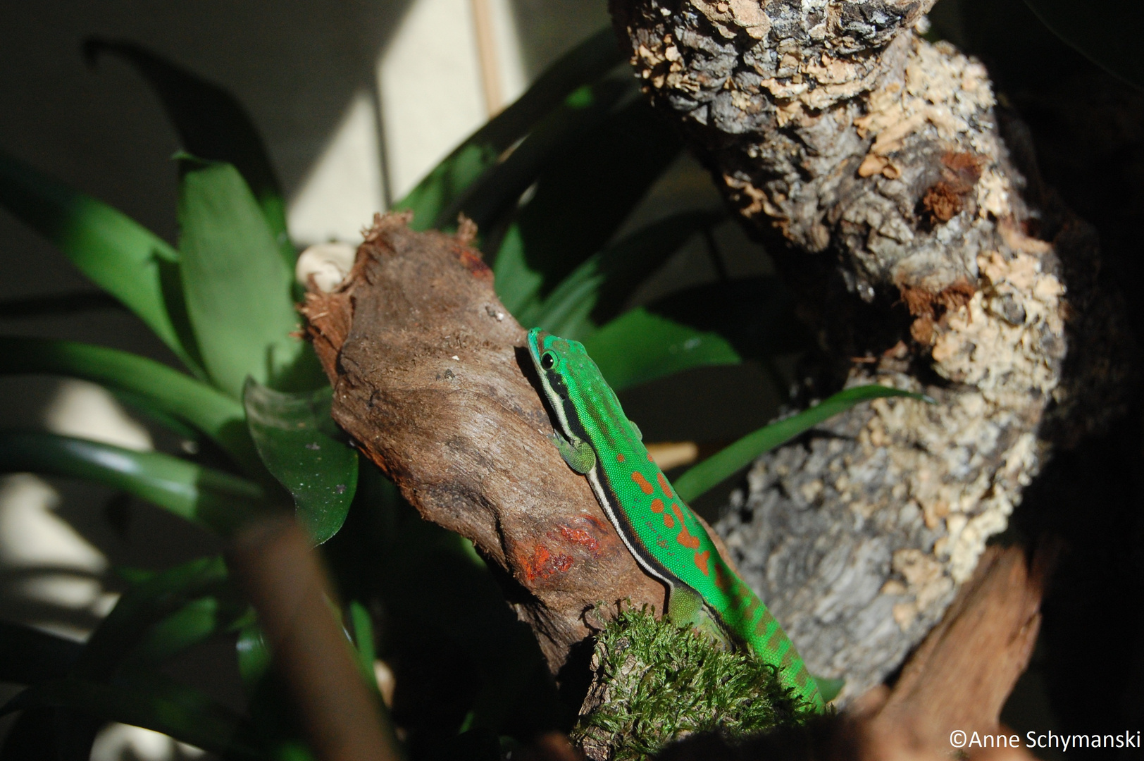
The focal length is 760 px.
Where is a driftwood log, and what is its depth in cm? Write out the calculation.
Pixel: (468, 427)
Edge pixels: (358, 252), (588, 633)
Size in pixels = √((588 - 358)² + (633 - 252)²) = 445 px
Physical size ≈ 7.1 cm
Distance from the camera = focal length × physical size / size in pixels = 760 × 7.1 / 445 = 12.1 cm
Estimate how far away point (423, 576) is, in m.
0.160
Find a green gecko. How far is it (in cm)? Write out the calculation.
Pixel: (656, 513)
Edge pixels: (529, 331), (810, 709)
Size in pixels = √((810 - 529)² + (709 - 331)²) = 471 px
Physical size ≈ 8.2 cm
Distance from the camera = focal length × physical size / size in pixels = 760 × 8.2 / 471 = 13.2 cm
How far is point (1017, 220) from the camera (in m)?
0.143
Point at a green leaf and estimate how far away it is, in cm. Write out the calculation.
Pixel: (775, 438)
Edge pixels: (675, 487), (925, 395)
Size in pixels = √((925 - 675)² + (487 - 395)²) = 266 px
Physical size ≈ 4.9 cm
Distance from the camera = focal length × physical size / size in pixels = 760 × 4.9 / 266 = 14.0 cm
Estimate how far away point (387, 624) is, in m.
0.179
